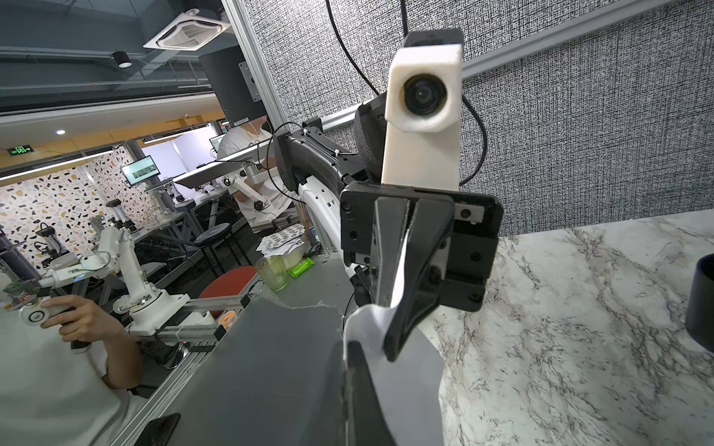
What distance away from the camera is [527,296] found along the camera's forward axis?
482 millimetres

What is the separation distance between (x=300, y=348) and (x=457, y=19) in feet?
2.545

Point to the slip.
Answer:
(409, 347)

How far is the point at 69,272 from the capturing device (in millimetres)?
682

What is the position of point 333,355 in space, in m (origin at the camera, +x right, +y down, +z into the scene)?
(-0.032, 0.272, 0.523)

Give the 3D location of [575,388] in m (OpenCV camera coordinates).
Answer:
(0.309, 0.218, 0.337)

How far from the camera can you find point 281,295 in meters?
0.788

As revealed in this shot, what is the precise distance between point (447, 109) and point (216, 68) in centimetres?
92.6

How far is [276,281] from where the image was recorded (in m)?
0.813

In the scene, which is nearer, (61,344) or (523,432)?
(523,432)

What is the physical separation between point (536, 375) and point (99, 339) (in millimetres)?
1041

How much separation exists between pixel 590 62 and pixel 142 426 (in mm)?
1185

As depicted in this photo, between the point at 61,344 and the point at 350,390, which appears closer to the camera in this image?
the point at 350,390

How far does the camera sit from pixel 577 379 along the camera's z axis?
1.132 feet

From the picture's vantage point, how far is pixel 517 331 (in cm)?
43.3

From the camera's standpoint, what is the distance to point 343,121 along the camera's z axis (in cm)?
70.1

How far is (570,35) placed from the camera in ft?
1.641
